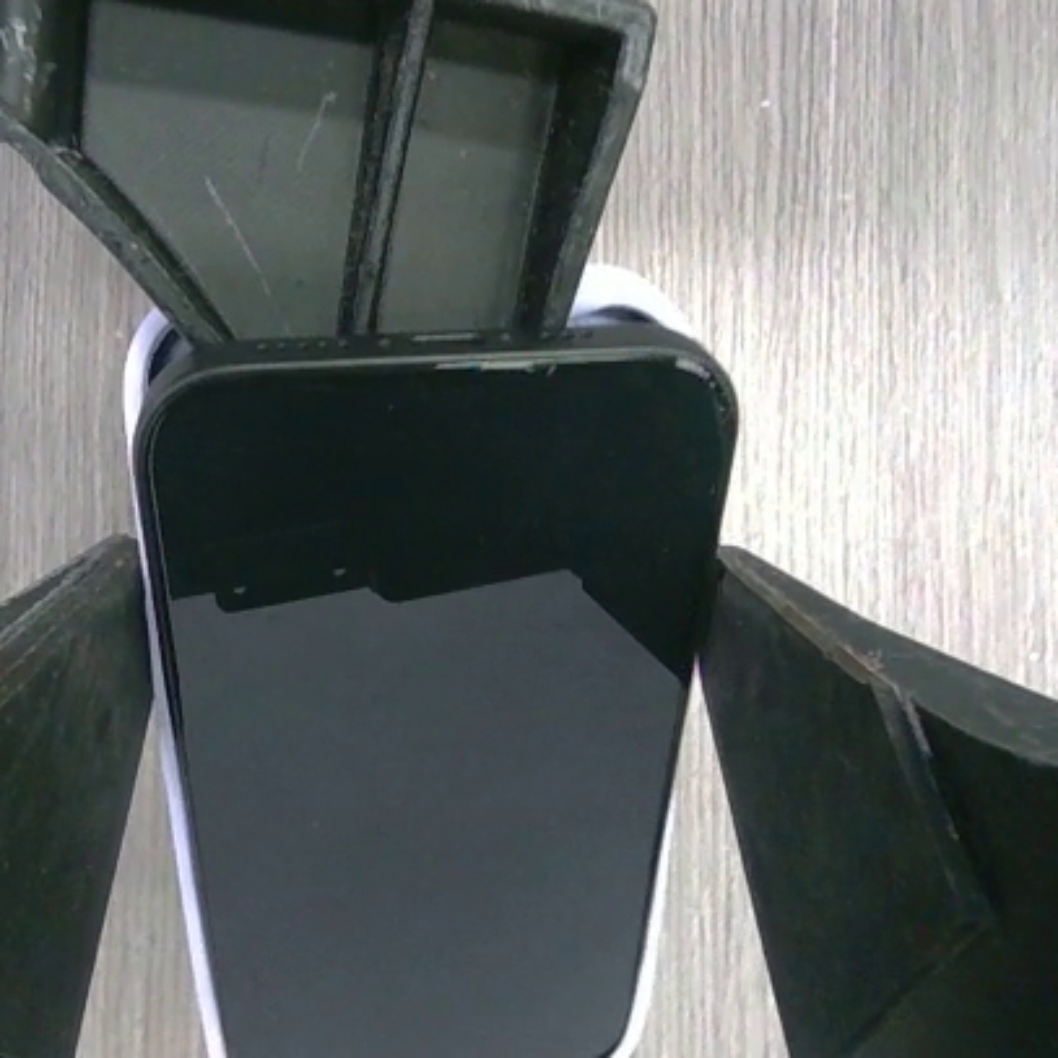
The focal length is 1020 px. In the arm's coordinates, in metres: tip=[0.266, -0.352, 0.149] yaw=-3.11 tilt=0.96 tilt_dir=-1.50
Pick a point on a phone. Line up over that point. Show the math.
Phone: pixel (430, 552)
Spot straight below the gripper: (429, 564)
Offset right in the image ≈ 0.002 m
Offset up in the image ≈ 0.003 m
Image right, in the arm's axes = (cos(yaw), sin(yaw)) = (cos(-3.11), sin(-3.11)) = (-1.000, -0.032)
Image up, in the arm's axes = (-sin(yaw), cos(yaw)) = (0.032, -1.000)
Move = offset right × image right + offset up × image up = 0.002 × (-1.000, -0.032) + 0.003 × (0.032, -1.000) = (-0.002, -0.003) m
Target = tip + move = (0.266, -0.352) + (-0.002, -0.003) = (0.264, -0.355) m
Length of the move = √((-0.002)² + (-0.003)²) = 0.004 m
Lined up before the move (within 0.02 m)? 0.004 < 0.02, so yes
